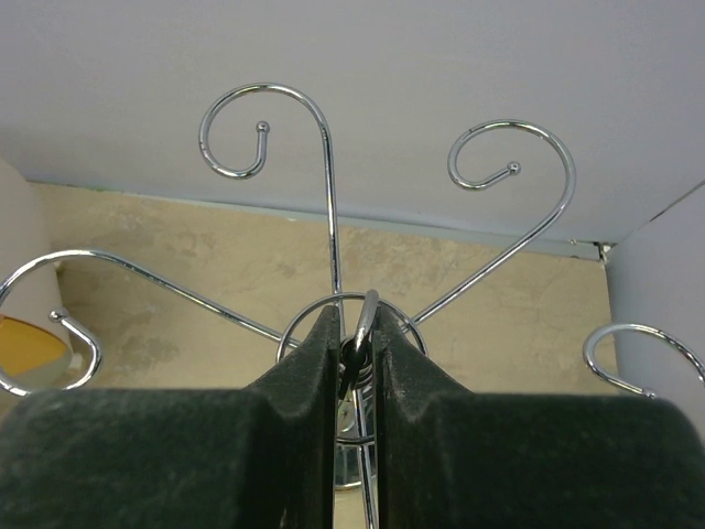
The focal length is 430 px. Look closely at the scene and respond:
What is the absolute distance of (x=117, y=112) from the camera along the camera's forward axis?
0.438m

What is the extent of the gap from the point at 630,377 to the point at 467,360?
0.199 meters

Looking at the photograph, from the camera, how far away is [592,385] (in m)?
0.493

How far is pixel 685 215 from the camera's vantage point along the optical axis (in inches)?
18.55

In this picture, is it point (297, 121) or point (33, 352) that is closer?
point (33, 352)

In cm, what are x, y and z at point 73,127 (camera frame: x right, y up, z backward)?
(-31.0, 15.5, -46.2)

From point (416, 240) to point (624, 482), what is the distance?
0.525 meters

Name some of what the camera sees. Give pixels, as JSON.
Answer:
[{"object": "wine glass rack", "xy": [328, 187]}]

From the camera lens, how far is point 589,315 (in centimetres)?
52.7

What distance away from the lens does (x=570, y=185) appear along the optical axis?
18.91 inches

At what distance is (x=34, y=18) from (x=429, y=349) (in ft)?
1.565

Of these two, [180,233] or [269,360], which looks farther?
[180,233]

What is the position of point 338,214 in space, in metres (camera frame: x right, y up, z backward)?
(-0.028, 0.074, -0.575)

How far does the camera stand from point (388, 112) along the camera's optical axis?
0.409m

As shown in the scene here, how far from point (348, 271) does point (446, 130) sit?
198 mm

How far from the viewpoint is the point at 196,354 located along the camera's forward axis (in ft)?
1.548

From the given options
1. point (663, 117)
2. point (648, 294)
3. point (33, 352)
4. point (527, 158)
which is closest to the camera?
point (33, 352)

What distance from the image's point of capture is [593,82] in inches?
14.09
